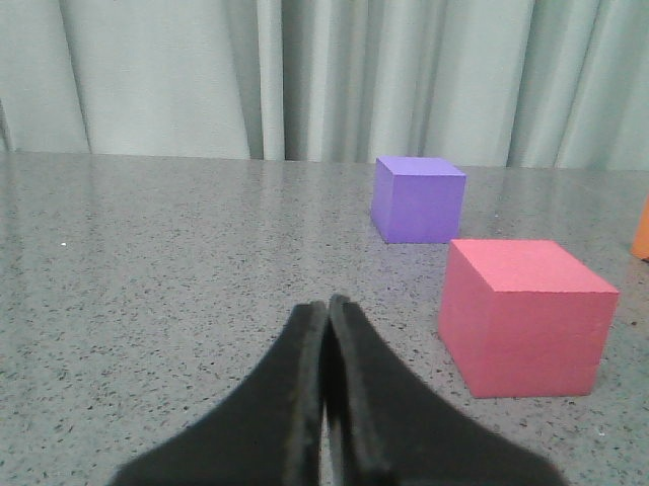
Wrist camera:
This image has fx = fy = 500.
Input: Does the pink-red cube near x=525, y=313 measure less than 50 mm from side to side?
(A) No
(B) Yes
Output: A
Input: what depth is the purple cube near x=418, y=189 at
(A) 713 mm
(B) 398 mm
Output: B
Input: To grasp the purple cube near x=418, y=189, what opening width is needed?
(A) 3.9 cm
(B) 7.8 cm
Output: B
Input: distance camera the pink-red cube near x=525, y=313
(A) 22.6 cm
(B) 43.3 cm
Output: A
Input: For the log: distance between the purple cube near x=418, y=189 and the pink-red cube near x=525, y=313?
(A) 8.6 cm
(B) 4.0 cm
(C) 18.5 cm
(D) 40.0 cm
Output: C
